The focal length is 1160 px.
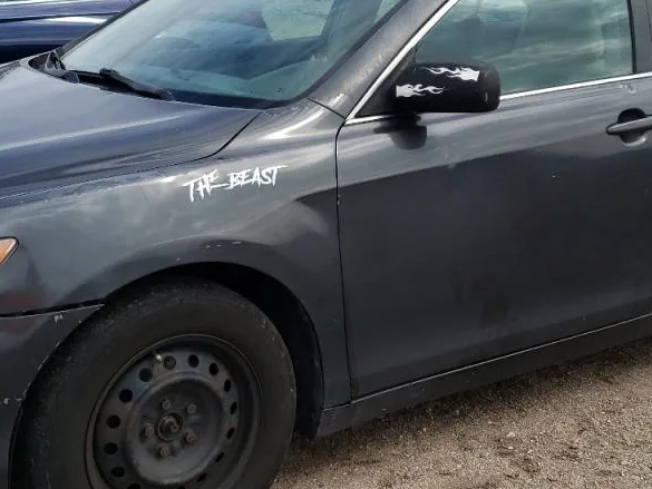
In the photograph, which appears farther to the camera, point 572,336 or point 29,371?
point 572,336

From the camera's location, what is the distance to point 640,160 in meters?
3.71

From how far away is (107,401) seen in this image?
2786 mm

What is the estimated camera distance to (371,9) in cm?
337

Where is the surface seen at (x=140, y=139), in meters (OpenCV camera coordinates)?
(-0.47, -0.27, 2.94)

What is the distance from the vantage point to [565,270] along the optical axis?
3597 mm

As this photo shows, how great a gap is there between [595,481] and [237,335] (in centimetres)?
127

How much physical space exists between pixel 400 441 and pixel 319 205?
1.07 meters

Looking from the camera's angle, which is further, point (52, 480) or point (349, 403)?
point (349, 403)

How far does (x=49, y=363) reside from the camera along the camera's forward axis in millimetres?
2696

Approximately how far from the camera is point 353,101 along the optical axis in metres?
3.15

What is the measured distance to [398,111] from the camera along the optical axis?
3194mm

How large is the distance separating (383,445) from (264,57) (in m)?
1.29

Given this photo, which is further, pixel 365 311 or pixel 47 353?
pixel 365 311

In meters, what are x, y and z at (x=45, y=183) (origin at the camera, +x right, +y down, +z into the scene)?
(-0.66, -0.14, 2.72)

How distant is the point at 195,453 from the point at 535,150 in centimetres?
134

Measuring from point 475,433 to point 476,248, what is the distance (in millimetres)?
763

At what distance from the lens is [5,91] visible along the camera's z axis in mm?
3552

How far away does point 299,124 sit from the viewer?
10.0ft

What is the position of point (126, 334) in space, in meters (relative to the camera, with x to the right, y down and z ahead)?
(-0.47, 0.21, 2.73)

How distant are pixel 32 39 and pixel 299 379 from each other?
187 inches
